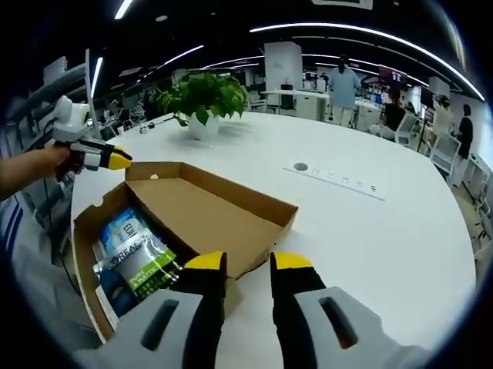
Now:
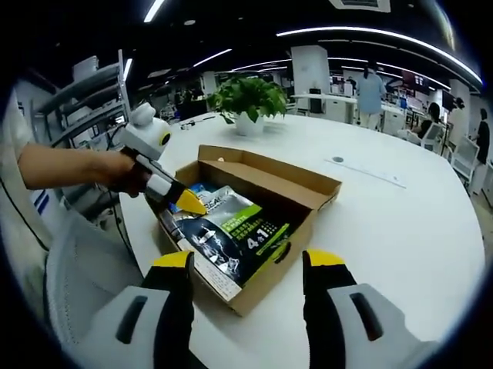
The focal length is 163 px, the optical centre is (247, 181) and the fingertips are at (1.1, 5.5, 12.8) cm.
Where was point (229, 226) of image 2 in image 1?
[136, 282]
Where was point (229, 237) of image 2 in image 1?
[135, 294]
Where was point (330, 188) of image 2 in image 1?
[284, 216]
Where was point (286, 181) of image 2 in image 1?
[231, 205]
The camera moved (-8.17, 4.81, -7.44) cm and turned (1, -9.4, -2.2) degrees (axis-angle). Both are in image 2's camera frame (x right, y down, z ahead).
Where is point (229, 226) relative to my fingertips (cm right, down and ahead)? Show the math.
Same point in image 1: (136, 282)
Lens distortion: too large to triangulate
Estimated depth: about 22.1 cm
Right of the camera: about -2.5 cm
Down from the camera: about 6.3 cm
From the fingertips = (right, down, depth) - fingertips = (-2.5, 6.3, 22.1) - (1.1, 5.5, 12.8) = (-3.6, 0.8, 9.3) cm
Is that point where the fingertips would close? no
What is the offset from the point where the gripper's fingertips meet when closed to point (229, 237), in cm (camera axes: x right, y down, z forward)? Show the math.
Same point in image 1: (135, 294)
Lens distortion: too large to triangulate
Estimated depth: about 20.6 cm
Right of the camera: about -2.4 cm
Down from the camera: about 7.4 cm
From the fingertips = (right, down, depth) - fingertips = (-2.4, 7.4, 20.6) - (1.1, 5.5, 12.8) = (-3.5, 1.9, 7.8) cm
Is that point where the fingertips would close? no
